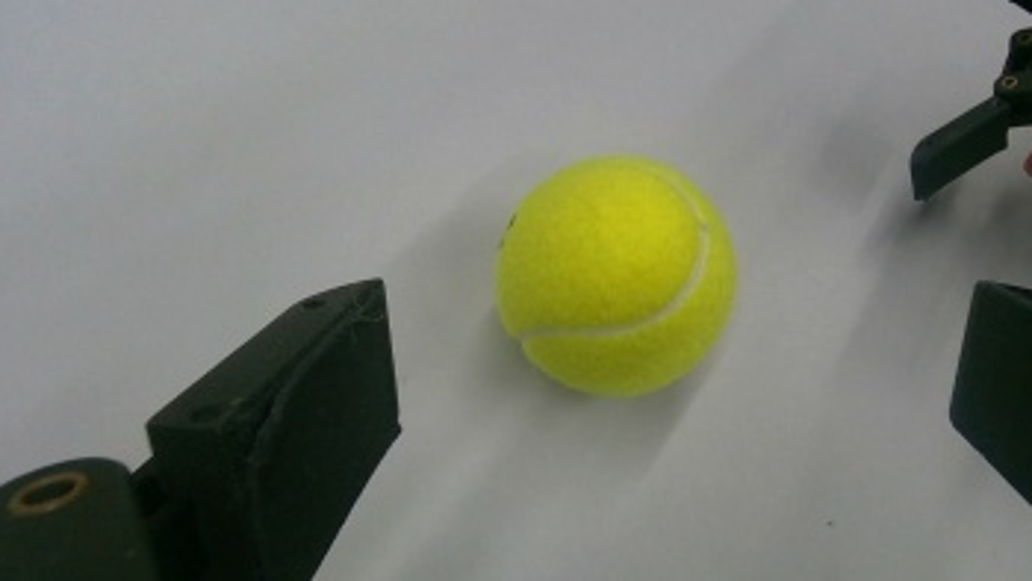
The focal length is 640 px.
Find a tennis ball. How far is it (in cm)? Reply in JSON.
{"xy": [614, 263], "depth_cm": 14.9}
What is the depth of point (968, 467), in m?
0.226
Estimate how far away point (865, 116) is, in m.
0.297
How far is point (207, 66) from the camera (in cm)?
21.5
